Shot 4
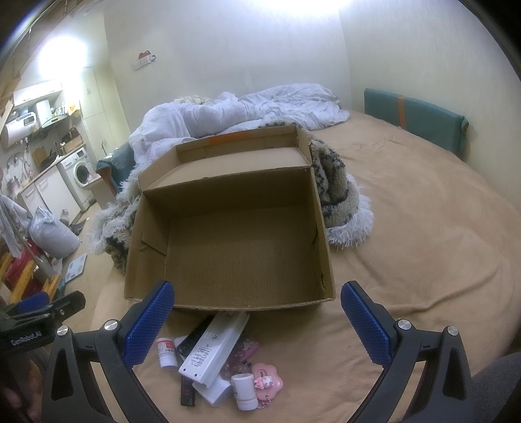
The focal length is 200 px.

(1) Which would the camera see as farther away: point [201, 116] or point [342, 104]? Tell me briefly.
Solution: Point [342, 104], I'd say.
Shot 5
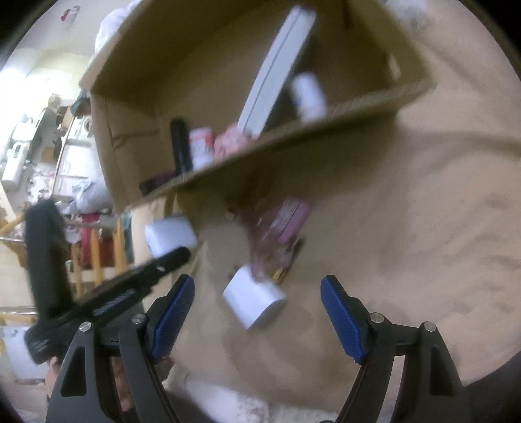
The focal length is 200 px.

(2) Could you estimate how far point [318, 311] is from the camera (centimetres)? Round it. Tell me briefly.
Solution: It's 14 centimetres away.
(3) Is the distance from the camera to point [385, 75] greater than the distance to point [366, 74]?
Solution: no
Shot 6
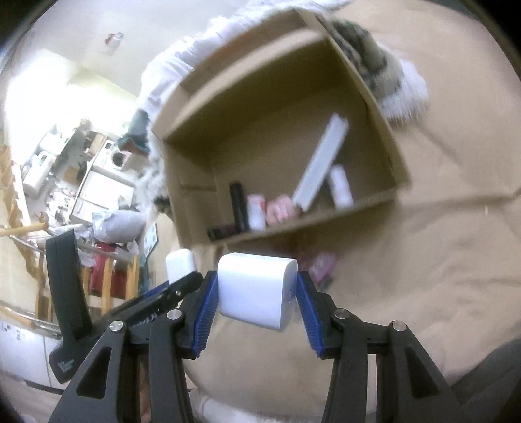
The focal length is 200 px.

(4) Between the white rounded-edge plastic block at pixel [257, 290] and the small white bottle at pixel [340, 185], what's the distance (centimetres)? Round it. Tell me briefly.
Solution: Estimated: 18 centimetres.
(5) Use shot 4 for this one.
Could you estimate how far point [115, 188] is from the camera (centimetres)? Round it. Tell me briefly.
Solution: I'd say 51 centimetres.
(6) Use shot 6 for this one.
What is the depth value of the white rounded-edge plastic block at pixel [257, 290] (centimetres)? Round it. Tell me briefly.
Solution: Approximately 10 centimetres.
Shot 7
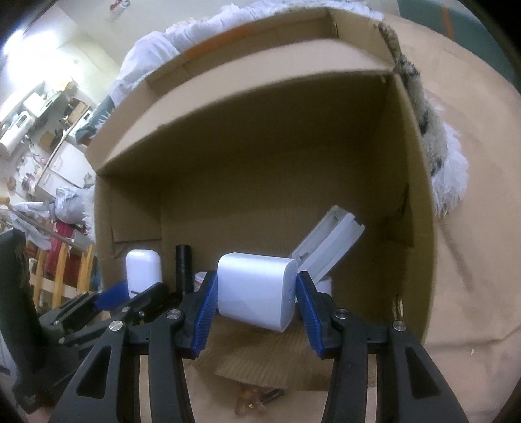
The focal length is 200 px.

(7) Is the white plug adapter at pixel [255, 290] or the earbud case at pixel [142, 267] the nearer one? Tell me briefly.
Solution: the white plug adapter
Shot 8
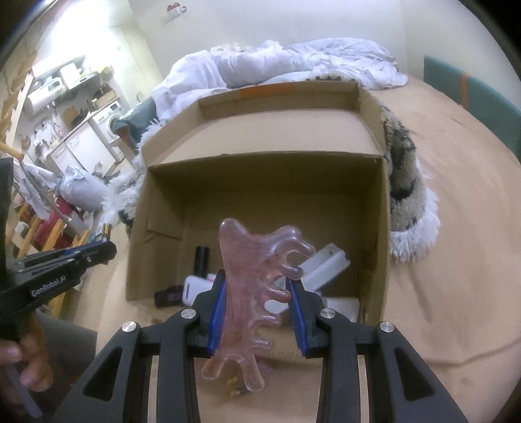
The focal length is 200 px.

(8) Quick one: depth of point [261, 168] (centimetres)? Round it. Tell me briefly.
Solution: Point [261, 168] sits about 21 centimetres away.
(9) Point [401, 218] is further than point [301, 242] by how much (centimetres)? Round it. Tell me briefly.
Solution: 10 centimetres more distance.
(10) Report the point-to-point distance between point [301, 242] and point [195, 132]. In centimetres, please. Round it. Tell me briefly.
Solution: The distance is about 26 centimetres.
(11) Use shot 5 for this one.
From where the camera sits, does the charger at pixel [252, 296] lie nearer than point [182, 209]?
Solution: yes
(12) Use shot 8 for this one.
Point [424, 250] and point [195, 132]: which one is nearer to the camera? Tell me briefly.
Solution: Point [424, 250] is the nearer one.
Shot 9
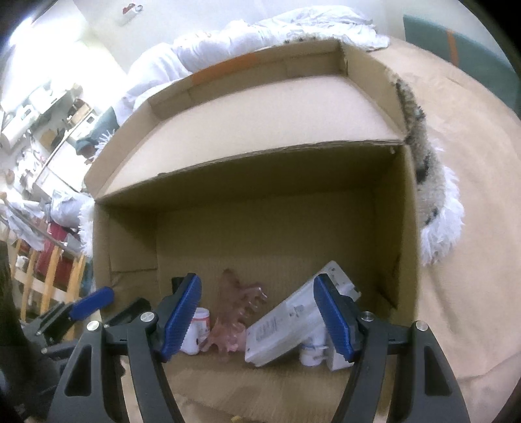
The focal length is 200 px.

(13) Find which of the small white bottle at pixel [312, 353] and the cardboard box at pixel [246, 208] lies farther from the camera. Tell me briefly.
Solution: The cardboard box, by depth.
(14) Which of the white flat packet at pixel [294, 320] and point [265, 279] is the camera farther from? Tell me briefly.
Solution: I think point [265, 279].
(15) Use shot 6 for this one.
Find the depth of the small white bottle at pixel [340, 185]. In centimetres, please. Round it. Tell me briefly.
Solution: Around 22 centimetres.
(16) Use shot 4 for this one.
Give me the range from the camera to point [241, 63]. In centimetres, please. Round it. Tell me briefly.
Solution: Roughly 124 centimetres.
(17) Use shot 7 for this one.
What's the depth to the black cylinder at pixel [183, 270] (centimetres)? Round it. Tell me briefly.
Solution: Looks like 22 centimetres.
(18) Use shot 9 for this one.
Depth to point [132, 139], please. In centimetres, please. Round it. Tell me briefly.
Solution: 22 centimetres from the camera.
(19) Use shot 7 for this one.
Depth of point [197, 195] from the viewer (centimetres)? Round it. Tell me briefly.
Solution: That's 23 centimetres.
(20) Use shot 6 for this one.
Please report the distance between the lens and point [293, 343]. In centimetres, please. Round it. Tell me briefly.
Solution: I'd say 21 centimetres.
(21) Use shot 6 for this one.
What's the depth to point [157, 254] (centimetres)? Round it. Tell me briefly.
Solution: I'd estimate 145 centimetres.
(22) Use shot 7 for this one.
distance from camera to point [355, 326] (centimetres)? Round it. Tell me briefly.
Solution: Around 7 centimetres.
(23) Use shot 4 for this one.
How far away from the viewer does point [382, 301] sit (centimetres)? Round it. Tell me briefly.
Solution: Maybe 25 centimetres.
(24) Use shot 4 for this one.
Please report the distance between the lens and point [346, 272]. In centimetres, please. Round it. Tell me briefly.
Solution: 30 centimetres or so.
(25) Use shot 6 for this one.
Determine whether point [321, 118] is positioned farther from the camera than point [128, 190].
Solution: no
